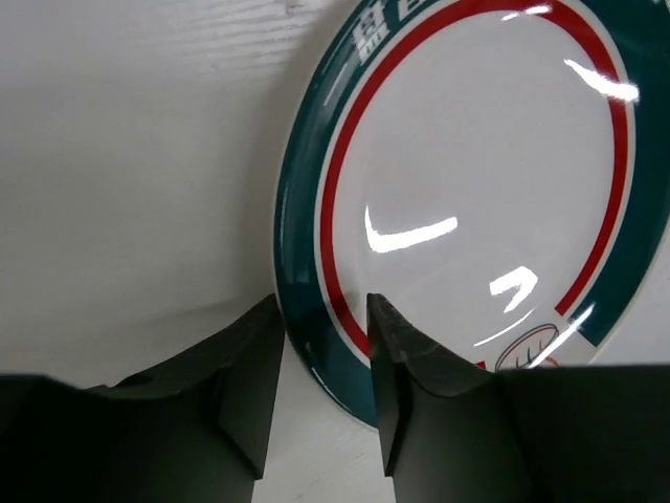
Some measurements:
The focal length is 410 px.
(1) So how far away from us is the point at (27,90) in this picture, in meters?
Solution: 0.10
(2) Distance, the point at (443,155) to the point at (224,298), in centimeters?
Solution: 9
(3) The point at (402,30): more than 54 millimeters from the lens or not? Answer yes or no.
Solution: Yes.
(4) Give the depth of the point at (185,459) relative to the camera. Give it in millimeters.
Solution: 61
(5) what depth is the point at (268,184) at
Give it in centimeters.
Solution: 13
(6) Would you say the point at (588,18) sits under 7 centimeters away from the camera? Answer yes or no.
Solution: No.
